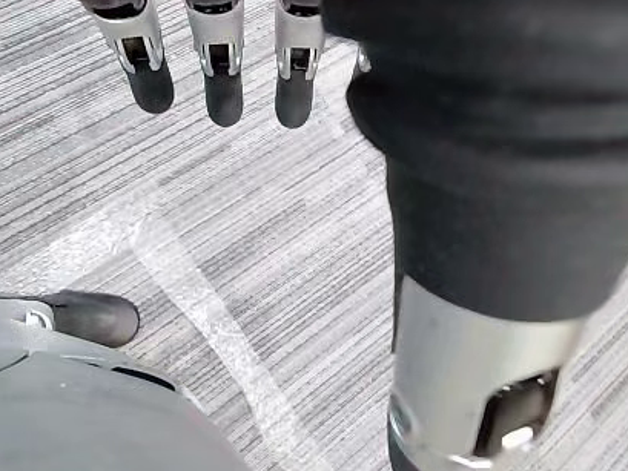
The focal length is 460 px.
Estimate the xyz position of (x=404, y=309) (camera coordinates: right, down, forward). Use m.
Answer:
(0.016, 0.013, 0.084)

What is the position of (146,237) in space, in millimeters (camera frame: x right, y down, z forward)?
(-201, 2, 540)

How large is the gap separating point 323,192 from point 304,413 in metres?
0.29

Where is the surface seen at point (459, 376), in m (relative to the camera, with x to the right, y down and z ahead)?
(0.024, 0.024, 0.081)

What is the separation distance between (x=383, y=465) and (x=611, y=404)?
42.6 cm

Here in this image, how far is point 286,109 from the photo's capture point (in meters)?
0.20

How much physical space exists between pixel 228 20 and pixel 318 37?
0.03 m

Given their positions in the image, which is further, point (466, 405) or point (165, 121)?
point (165, 121)

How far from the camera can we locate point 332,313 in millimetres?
622

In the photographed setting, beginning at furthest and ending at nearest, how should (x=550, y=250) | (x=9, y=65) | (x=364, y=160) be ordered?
1. (x=364, y=160)
2. (x=9, y=65)
3. (x=550, y=250)

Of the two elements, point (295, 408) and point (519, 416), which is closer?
point (519, 416)

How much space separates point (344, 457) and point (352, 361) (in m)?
0.12

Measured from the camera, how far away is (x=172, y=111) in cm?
56.7

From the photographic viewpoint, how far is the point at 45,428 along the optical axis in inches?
5.80

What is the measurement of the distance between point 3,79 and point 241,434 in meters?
0.50

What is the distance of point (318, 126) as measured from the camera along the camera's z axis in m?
0.64

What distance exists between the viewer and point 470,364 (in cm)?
8.0

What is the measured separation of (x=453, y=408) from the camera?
0.09m

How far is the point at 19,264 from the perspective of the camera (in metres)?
0.49

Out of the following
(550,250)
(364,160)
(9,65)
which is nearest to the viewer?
(550,250)

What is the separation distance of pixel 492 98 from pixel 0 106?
1.953ft

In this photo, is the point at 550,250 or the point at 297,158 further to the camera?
the point at 297,158

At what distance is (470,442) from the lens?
88mm
